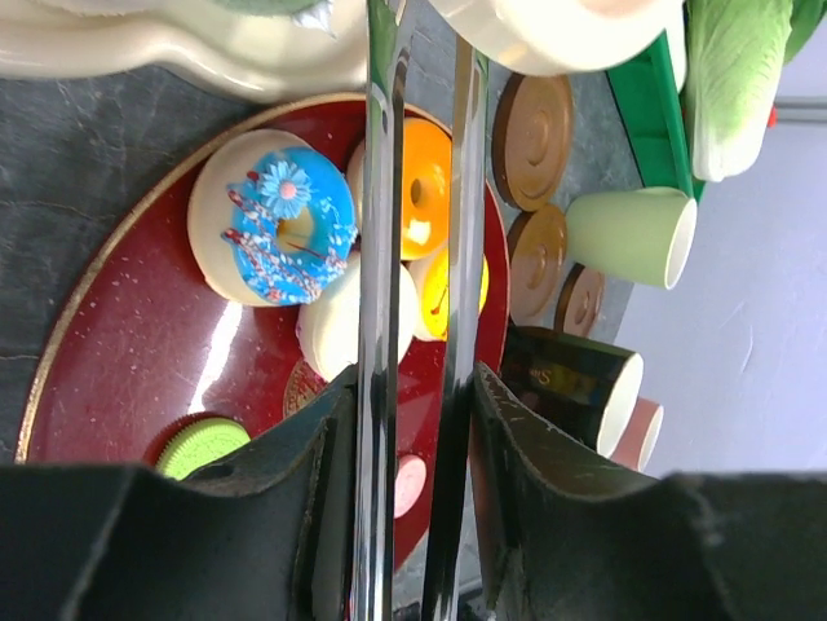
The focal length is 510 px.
Operator: Cropping away the half of the image with the pale green mug, which half would be kept, left or right?
Robot: Left
Operator: To narrow the gap between the blue donut and the pale green mug by nudging only the pale green mug, which side of the pale green mug do you touch, left or right, in the camera's view?
Robot: Right
Operator: Suppose a leash fixed at the camera lets a toy go as far as the pale green mug at most. Could the toy get to the blue donut?
Robot: Yes
Operator: Suppose both were swapped for identical balls at the same spots. Which ball would appear larger, the blue donut or the pale green mug?
Robot: The blue donut
